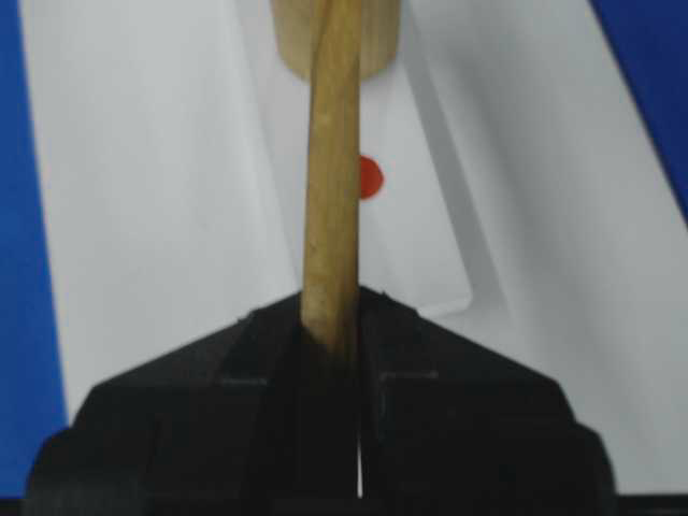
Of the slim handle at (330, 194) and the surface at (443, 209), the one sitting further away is the surface at (443, 209).
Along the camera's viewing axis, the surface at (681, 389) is 235 millimetres out.
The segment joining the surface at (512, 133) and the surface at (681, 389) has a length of 109 millimetres.
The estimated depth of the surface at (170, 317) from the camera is 248 millimetres.
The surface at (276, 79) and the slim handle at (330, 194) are 139 millimetres apart.
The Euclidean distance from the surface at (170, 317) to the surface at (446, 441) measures 192 millimetres.
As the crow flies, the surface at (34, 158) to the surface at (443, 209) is 158 millimetres.
